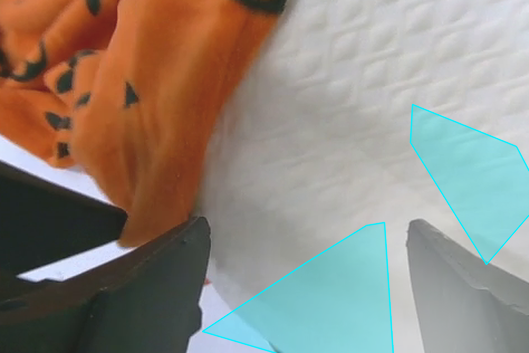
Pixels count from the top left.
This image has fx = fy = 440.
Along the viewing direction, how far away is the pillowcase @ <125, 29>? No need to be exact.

It's roughly 173 mm from the lens.

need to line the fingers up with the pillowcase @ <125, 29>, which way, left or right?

Pretty sure it's left.

